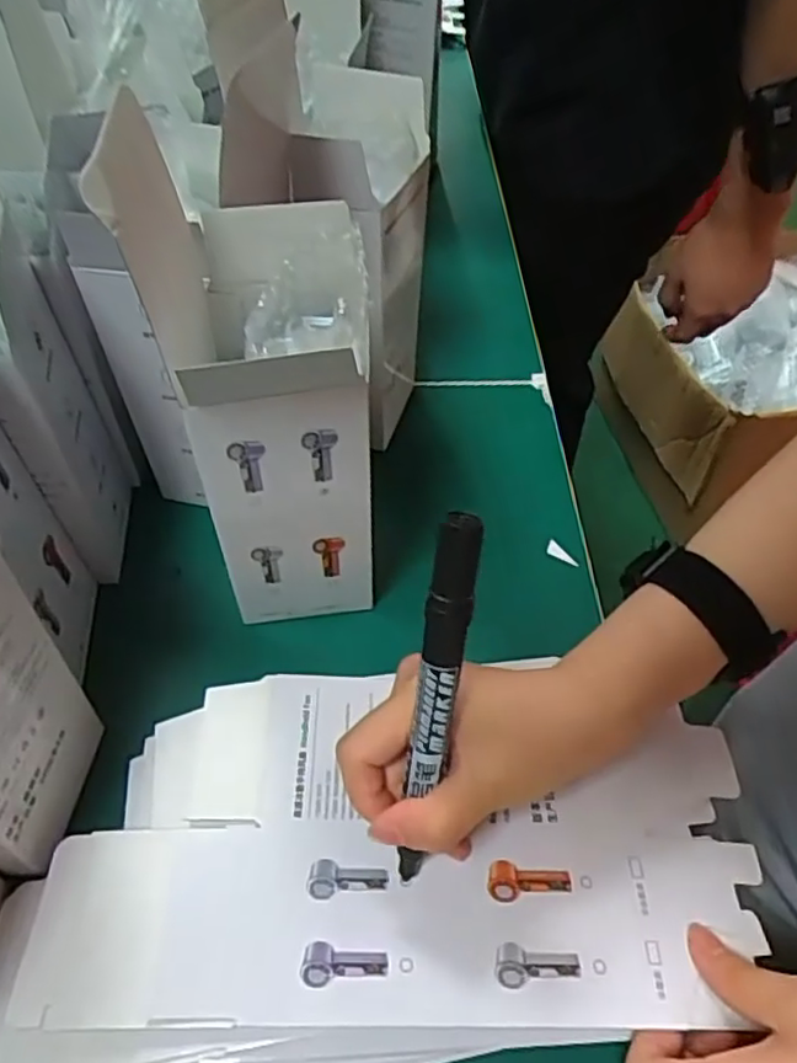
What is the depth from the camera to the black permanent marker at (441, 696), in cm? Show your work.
Opposite edges: (464, 512), (404, 882)
Real span across the view ≈ 13.2 cm
Span in pixels = √((464 - 404)² + (882 - 512)²) = 375 px
Focal length ≈ 750 px
Depth = focal length · real span / span in pixels = 750 · 13.2 / 375 = 26.4 cm
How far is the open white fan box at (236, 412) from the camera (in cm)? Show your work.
Opposite edges: (124, 87), (324, 616)
Real span across the view ≈ 26.5 cm
Span in pixels = √((324 - 124)² + (616 - 87)²) = 566 px
Depth = focal length · real span / span in pixels = 750 · 26.5 / 566 = 35.1 cm
